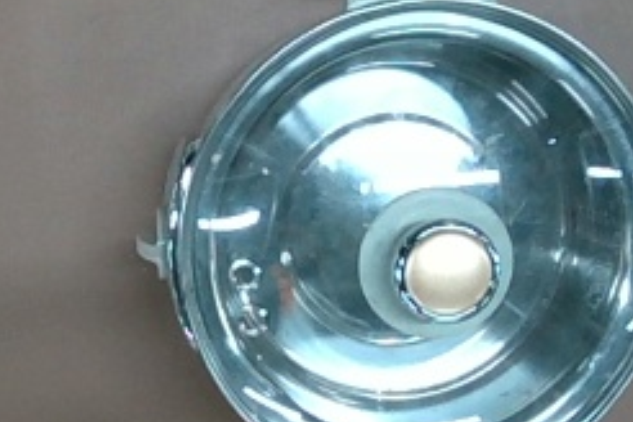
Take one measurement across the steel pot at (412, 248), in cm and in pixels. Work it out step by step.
True size ≈ 24.1 cm
Opposite edges: (249, 74), (602, 412)
Size in pixels = √((602 − 249)² + (412 − 74)²) = 489 px
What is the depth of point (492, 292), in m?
0.438
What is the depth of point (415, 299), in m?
0.438
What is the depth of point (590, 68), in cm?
47.2
